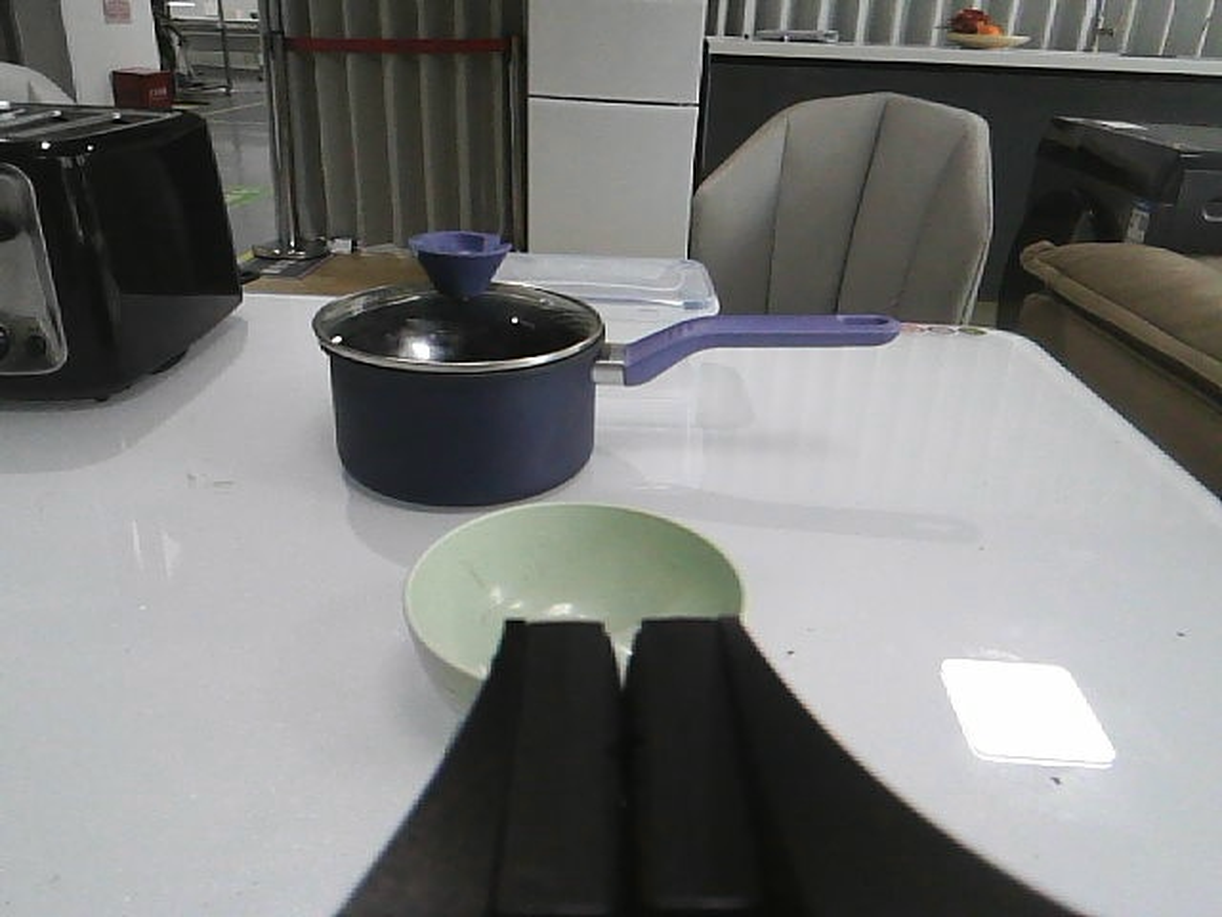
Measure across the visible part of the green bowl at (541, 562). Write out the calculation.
Physical size ≈ 13.3 cm
Edge pixels: (410, 625), (720, 553)
Size in pixels = √((720 - 410)² + (625 - 553)²) = 318 px
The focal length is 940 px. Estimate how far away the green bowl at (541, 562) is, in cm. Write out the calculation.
Distance = focal length × physical size / size in pixels = 940 × 13.3 / 318 = 39.3 cm
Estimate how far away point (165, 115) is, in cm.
73.3
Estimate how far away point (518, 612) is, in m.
0.423
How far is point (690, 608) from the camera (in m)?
0.406
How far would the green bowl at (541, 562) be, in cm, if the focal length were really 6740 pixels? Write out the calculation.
Distance = focal length × physical size / size in pixels = 6740 × 13.3 / 318 = 281.9 cm
